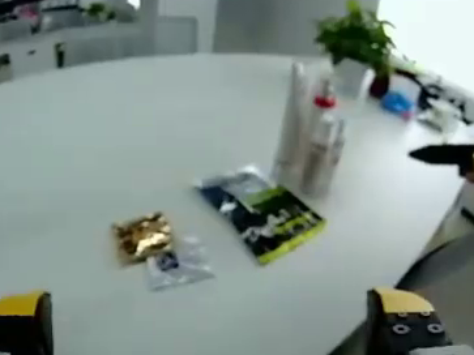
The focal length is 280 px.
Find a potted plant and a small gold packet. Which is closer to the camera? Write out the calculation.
Potted plant: pixel (358, 42), depth ≈ 81.7 cm
Small gold packet: pixel (142, 235), depth ≈ 30.6 cm
Comparison: 30.6 < 81.7
Closer: small gold packet
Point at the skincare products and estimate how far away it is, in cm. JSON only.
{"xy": [310, 136], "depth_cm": 35.4}
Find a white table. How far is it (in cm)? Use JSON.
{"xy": [56, 195], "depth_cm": 35.2}
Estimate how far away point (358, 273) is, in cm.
27.2
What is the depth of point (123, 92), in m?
0.72
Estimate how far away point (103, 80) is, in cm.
81.4
